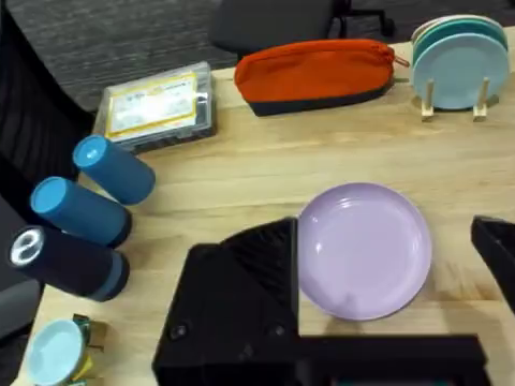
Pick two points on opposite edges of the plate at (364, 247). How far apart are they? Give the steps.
Real size: about 17.4 cm
Edges: (364, 183), (364, 320)
Apparent size = 320 - 183 = 137 px
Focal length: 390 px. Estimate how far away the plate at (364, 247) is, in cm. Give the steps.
Distance = focal length * real size / apparent size = 390 * 17.4 / 137 = 49.5 cm
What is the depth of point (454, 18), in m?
0.476
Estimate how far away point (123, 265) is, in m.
0.561
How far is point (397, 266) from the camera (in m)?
0.486
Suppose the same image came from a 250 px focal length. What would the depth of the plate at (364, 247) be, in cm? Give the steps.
Distance = focal length * real size / apparent size = 250 * 17.4 / 137 = 31.8 cm
